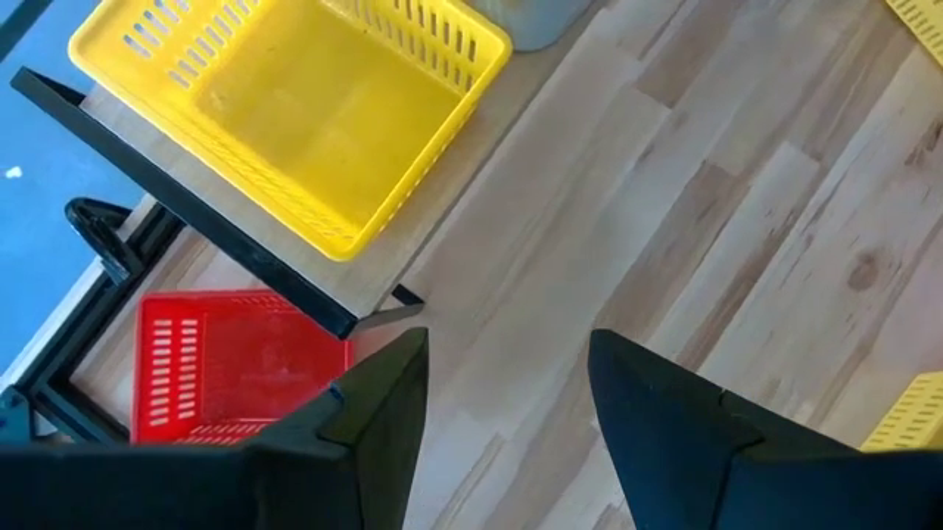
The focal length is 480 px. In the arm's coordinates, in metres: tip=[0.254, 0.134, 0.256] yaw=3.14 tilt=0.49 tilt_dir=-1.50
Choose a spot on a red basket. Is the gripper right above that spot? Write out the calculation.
Red basket: pixel (221, 367)
Spot straight below the gripper: (503, 341)
Error right in the picture ≈ -0.228 m
Error up in the picture ≈ -0.021 m
Picture right, in the arm's axes = (cos(yaw), sin(yaw)) = (cos(3.14), sin(3.14)) = (-1.000, 0.002)
Picture up, in the arm's axes = (-sin(yaw), cos(yaw)) = (-0.002, -1.000)
Move = error right * picture right + error up * picture up = -0.228 * (-1.000, 0.002) + (-0.021) * (-0.002, -1.000) = (0.228, 0.021) m
Target = tip + move = (0.254, 0.134) + (0.228, 0.021) = (0.482, 0.155) m
Length of the move = sqrt(0.228^2 + 0.021^2) = 0.229 m
Lined up (within 0.02 m)? 0.229 >= 0.02, so no
